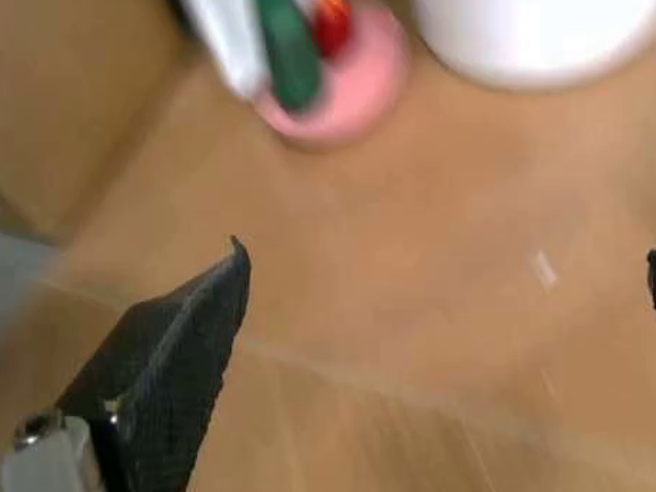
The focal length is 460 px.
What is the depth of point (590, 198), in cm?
45.7
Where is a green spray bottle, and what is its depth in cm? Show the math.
Pixel: (296, 77)
Edge pixels: (257, 15), (299, 5)
Size in pixels = √((299 - 257)² + (15 - 5)²) = 43 px
True size ≈ 5.4 cm
Distance from the camera = focal length × true size / size in pixels = 460 × 5.4 / 43 = 57.8 cm
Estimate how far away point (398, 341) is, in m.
0.437
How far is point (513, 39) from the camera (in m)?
0.520
